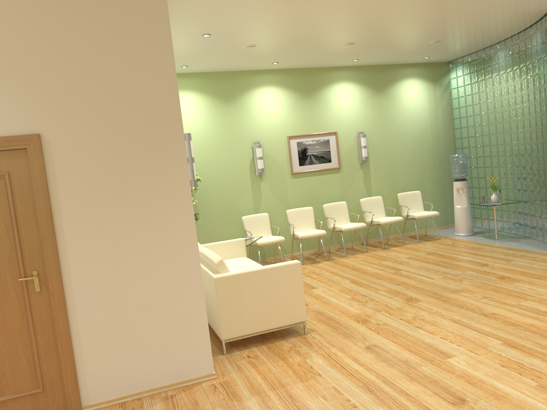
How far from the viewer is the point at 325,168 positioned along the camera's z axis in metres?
8.72

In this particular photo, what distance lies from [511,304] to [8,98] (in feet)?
16.2

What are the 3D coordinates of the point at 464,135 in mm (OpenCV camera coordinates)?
(3786, -1372, 9392)

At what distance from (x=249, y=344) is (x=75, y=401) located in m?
1.64

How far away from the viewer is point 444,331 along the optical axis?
14.4 ft

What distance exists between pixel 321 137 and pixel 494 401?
241 inches

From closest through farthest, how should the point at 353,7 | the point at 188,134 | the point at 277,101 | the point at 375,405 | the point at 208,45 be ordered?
the point at 375,405 < the point at 188,134 < the point at 353,7 < the point at 208,45 < the point at 277,101

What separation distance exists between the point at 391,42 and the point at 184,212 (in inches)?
196

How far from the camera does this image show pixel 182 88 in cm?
779

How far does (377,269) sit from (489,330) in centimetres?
272

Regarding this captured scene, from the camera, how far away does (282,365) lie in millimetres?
4054

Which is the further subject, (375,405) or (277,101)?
(277,101)

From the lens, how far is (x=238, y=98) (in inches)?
319

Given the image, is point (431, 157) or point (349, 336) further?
point (431, 157)

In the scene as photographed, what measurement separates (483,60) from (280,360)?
23.2ft

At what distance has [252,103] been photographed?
8.20 metres

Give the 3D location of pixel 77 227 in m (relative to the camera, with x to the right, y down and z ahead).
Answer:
(-1.47, 0.17, 3.54)

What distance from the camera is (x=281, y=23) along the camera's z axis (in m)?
5.60

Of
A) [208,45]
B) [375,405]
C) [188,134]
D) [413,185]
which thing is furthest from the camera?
[413,185]

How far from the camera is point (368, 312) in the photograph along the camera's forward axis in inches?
203

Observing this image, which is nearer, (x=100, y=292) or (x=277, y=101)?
(x=100, y=292)

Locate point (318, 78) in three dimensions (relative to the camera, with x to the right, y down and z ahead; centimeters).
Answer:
(81, -229, 860)

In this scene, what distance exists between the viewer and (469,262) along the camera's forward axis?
22.3 feet
